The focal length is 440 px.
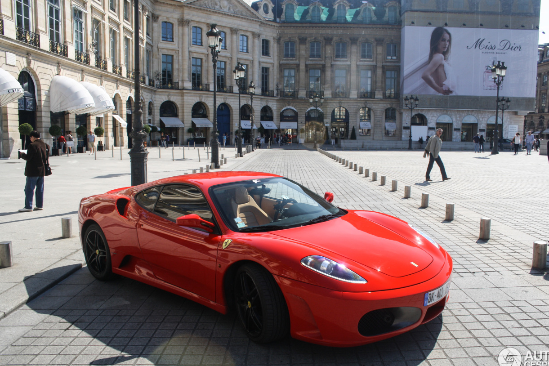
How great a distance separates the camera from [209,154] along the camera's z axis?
31.8 metres

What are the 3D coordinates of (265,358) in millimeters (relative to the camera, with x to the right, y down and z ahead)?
(-71, 1331, 3346)

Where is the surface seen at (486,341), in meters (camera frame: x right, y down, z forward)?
(1.73, 1.29, 3.61)

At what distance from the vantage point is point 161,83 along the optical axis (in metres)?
54.8

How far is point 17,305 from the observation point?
14.5ft

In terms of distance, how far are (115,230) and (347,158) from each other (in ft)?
84.3

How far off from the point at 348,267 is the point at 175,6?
56707 millimetres

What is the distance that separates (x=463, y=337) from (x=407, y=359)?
68 cm

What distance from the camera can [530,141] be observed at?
37047 millimetres

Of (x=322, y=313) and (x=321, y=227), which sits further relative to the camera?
(x=321, y=227)

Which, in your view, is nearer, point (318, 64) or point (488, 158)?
point (488, 158)

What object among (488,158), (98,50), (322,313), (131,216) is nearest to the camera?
(322,313)

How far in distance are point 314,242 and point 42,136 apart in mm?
28391

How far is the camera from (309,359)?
11.0 ft

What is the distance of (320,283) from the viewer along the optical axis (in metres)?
3.17

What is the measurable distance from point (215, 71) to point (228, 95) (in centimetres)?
3638

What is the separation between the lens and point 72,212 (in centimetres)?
923

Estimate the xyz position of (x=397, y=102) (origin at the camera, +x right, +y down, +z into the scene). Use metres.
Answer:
(17.48, -11.43, 62.89)

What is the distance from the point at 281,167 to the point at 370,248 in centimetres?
1722

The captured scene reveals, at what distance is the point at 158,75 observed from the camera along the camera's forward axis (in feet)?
178

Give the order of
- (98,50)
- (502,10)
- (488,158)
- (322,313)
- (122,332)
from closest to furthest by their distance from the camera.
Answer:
1. (322,313)
2. (122,332)
3. (488,158)
4. (98,50)
5. (502,10)

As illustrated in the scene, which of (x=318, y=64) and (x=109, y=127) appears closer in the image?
(x=109, y=127)

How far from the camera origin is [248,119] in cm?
6094
